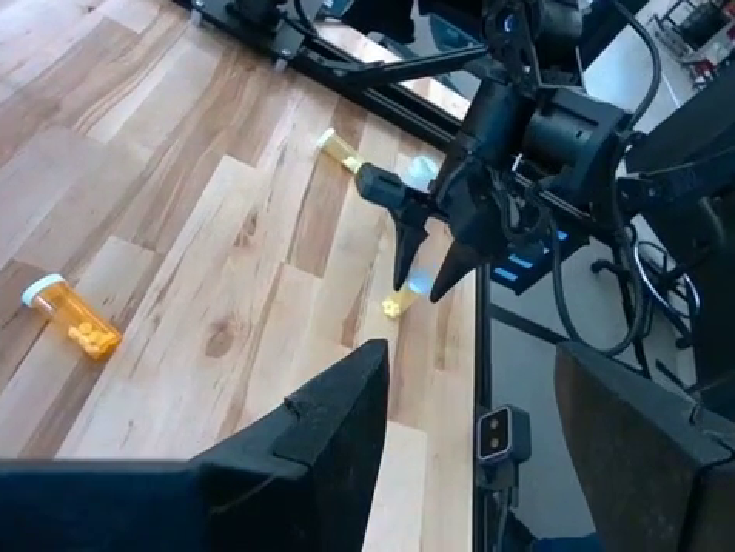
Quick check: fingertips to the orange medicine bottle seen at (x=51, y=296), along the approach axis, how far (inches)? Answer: Roughly 8.4 in.
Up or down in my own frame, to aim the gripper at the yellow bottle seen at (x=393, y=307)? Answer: Down.
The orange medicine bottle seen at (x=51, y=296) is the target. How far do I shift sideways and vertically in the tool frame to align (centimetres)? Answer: Left 27.3 cm / down 7.1 cm.
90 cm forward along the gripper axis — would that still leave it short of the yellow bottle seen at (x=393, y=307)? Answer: No.
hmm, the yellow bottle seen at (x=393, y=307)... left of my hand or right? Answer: Left.
